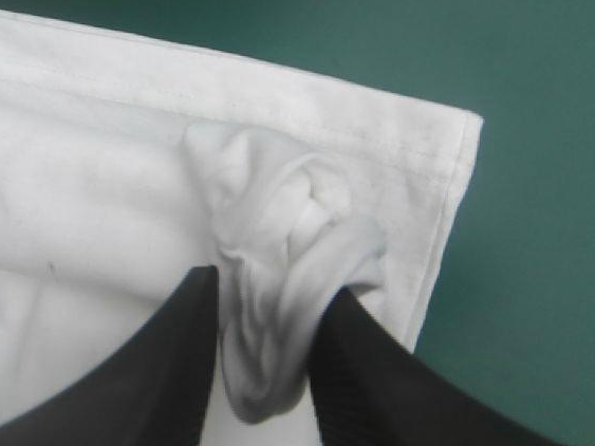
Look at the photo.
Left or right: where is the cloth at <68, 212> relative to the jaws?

I'm going with left.

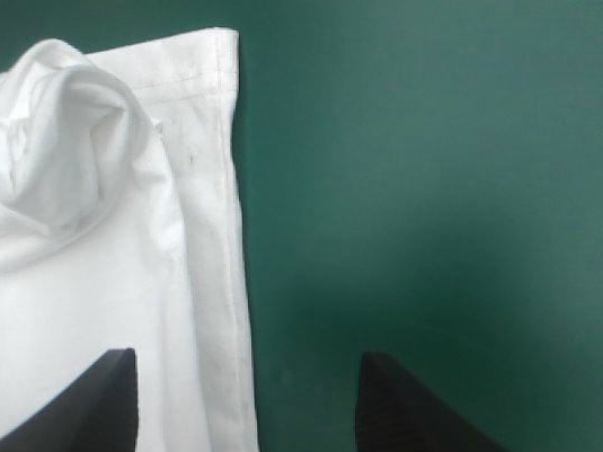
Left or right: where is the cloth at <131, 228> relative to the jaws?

I'm going with left.

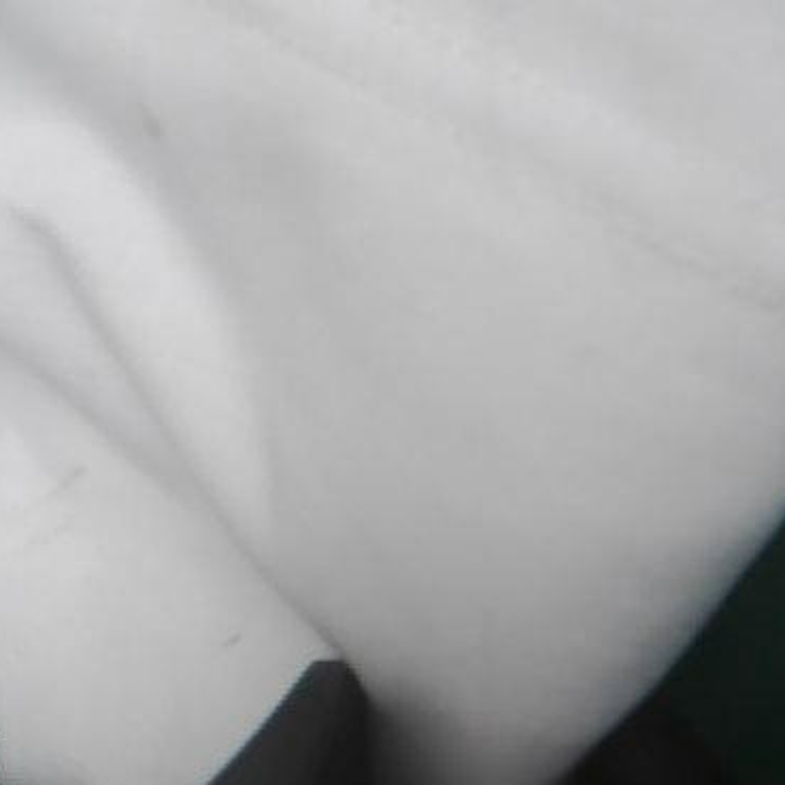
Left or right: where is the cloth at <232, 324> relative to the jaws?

I'm going with left.

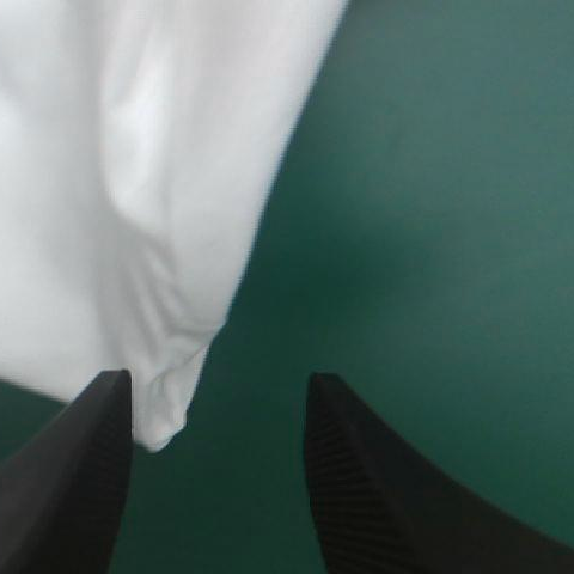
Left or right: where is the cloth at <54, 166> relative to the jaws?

I'm going with left.

